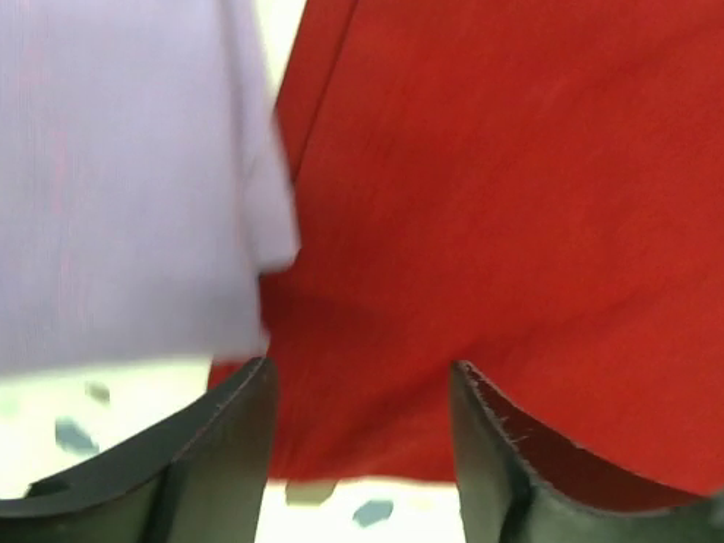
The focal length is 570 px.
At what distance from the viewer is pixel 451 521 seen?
0.708 ft

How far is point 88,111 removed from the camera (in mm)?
139

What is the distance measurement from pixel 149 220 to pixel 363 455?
10.6cm

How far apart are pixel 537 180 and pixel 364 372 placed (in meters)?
0.085

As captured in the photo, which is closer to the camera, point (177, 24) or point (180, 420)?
point (180, 420)

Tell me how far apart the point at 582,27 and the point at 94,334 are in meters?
0.167

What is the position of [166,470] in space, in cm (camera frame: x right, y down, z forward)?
(-2.7, 2.8, 8.0)

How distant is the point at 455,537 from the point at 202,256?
0.148 m

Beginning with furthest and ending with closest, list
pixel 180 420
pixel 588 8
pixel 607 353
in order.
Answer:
1. pixel 607 353
2. pixel 588 8
3. pixel 180 420

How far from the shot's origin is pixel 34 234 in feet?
0.469

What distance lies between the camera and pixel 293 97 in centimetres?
16.7

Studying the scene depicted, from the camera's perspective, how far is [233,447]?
0.104 meters

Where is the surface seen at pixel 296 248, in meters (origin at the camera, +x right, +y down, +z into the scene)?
(-0.020, -0.007, 0.177)

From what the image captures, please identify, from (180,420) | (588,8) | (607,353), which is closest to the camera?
(180,420)

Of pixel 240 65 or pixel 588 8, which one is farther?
pixel 588 8

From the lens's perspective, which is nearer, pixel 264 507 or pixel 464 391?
pixel 464 391

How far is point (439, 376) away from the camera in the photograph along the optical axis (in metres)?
0.196

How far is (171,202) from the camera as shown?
14.8cm

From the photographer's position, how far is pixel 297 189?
0.173 metres

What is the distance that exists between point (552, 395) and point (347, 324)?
0.264ft

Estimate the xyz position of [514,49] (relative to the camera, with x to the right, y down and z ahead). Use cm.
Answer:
(4.6, -6.8, 17.1)

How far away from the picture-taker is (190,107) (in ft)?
0.470

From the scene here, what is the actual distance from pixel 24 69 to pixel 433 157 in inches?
4.29
